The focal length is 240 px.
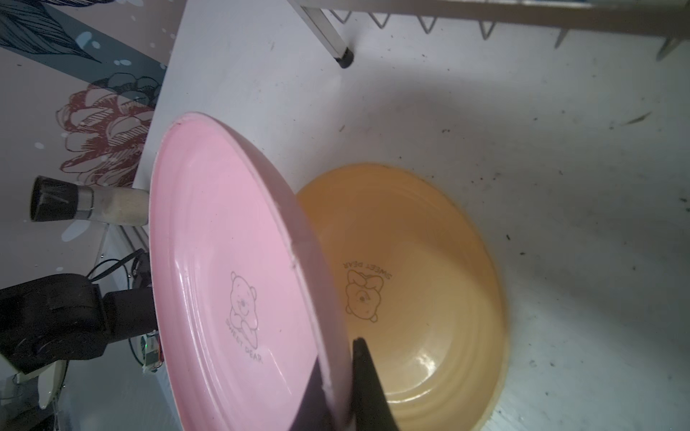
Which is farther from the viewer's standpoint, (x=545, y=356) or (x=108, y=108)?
(x=108, y=108)

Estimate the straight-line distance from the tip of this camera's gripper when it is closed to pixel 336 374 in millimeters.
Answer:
33

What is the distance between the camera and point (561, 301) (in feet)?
0.470

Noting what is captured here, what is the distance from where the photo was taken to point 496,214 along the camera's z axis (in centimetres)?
16.4

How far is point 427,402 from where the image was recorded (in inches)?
6.64

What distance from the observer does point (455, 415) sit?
160 mm

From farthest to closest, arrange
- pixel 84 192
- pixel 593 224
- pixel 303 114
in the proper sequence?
pixel 84 192 > pixel 303 114 > pixel 593 224

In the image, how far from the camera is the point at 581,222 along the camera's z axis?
0.142 m

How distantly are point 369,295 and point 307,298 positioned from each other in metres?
0.146

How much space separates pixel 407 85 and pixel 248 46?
0.809 feet

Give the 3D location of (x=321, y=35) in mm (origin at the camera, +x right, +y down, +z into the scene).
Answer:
(-19, -140, 205)

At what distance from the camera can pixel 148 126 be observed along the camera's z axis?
523 mm

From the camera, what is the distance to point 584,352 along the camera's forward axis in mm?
137

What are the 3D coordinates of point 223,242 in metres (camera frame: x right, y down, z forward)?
(-0.077, 0.018, 0.155)

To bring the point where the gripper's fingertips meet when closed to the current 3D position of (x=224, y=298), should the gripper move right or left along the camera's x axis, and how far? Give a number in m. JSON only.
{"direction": "left", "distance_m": 0.080}

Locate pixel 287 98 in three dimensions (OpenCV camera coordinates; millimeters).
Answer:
(-65, -122, 278)

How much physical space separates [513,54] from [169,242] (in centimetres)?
27.8

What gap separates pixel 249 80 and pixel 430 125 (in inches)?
9.88

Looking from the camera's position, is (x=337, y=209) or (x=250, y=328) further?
(x=337, y=209)

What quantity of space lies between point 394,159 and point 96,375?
715mm

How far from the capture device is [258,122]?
0.302 meters

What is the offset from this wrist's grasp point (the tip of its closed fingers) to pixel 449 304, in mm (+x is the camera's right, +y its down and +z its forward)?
(75, 10, 75)

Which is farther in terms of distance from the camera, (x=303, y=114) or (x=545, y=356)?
(x=303, y=114)

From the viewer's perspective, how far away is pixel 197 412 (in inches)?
6.55

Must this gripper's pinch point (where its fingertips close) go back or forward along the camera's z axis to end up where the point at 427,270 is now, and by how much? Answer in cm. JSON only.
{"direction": "forward", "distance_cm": 8.6}

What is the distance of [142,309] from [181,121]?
33.3 cm

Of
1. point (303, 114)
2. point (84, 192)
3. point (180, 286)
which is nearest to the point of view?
point (180, 286)
